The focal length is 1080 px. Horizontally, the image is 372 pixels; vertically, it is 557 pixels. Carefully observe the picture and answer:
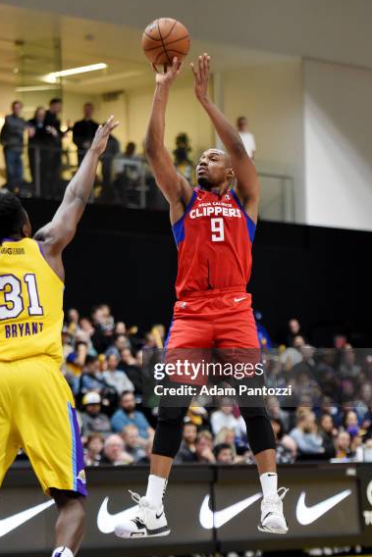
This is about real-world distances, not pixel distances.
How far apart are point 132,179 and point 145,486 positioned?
27.4ft

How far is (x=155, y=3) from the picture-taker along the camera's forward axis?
69.5 feet

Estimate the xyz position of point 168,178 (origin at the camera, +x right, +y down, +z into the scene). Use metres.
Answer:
(-0.12, -0.69, 7.46)

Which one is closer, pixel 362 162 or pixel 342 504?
pixel 342 504

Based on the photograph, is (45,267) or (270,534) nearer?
(45,267)

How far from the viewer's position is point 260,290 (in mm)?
22247

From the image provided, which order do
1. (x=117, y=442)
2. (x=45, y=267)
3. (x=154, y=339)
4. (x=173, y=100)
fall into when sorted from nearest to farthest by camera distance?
(x=45, y=267) → (x=117, y=442) → (x=154, y=339) → (x=173, y=100)

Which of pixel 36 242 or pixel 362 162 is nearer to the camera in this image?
pixel 36 242

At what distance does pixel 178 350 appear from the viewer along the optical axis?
24.1ft

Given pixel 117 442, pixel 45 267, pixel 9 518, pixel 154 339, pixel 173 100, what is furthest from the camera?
pixel 173 100

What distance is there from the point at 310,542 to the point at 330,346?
9692 millimetres

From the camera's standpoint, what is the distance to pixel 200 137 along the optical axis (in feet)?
72.0

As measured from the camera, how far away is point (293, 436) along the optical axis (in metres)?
14.7

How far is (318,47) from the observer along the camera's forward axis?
23270mm

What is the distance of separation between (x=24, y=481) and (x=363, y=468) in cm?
421

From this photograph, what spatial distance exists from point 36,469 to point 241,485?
5.97m

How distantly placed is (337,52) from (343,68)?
392mm

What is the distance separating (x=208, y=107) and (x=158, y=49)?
59cm

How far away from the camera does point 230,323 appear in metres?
7.38

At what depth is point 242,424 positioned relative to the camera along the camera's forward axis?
1488cm

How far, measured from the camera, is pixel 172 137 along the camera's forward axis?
21.9 metres

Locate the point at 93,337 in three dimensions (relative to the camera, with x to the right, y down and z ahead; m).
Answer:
(-1.33, 0.85, 15.49)

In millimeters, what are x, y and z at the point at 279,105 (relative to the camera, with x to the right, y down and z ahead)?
(2056, -3819, 23742)
